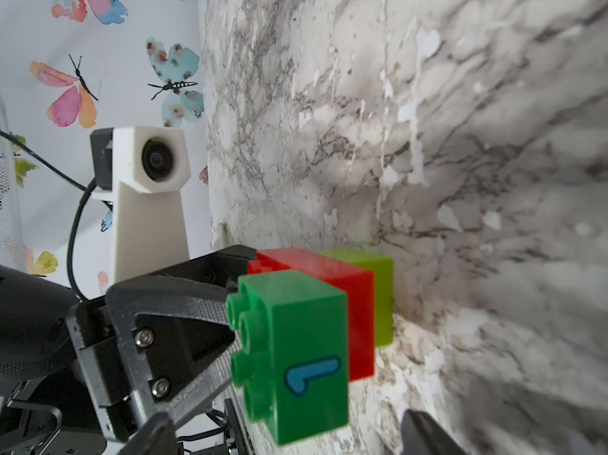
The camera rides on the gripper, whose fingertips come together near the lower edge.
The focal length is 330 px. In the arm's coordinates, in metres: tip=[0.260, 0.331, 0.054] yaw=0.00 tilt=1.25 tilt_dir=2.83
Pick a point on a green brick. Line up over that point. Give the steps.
Green brick: at (308, 387)
Spot straight below the gripper: (420, 399)
Offset right in the image ≈ 0.016 m, after correcting for the viewing angle (in raw pixels, the point is left of the landing spot)
Offset up in the image ≈ 0.023 m
Image right, in the arm's axes = (cos(yaw), sin(yaw)) = (cos(0.00), sin(0.00)) = (1.000, 0.000)
Image up, in the arm's axes = (-sin(yaw), cos(yaw)) = (0.000, 1.000)
Move = offset right * image right + offset up * image up = 0.016 * (1.000, 0.000) + 0.023 * (0.000, 1.000) = (0.016, 0.023) m
New position = tip + move = (0.260, 0.331) + (0.016, 0.023) = (0.276, 0.354) m
Distance to move = sqrt(0.016^2 + 0.023^2) = 0.028 m
Lined up already (within 0.02 m)? 0.028 >= 0.02, so no
